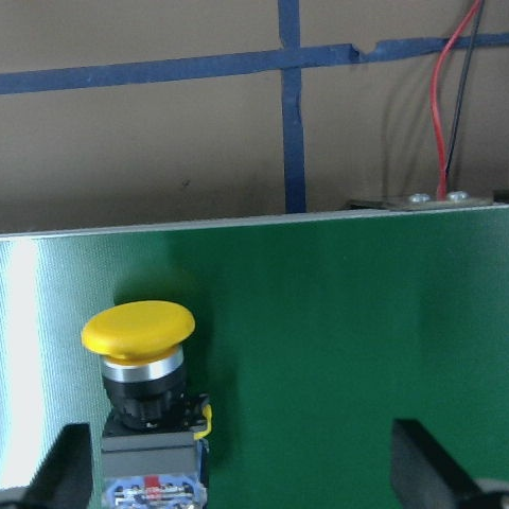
> Tell me the sideways offset of the yellow button at pixel (134,331) relative to the end effector. [millimetres]
left by 35 mm
> gripper cam: up or down to line up with the yellow button at pixel (134,331)?
up
> What is the remaining forward travel for the fingers to reach the yellow button at pixel (134,331), in millimetres?
11 mm
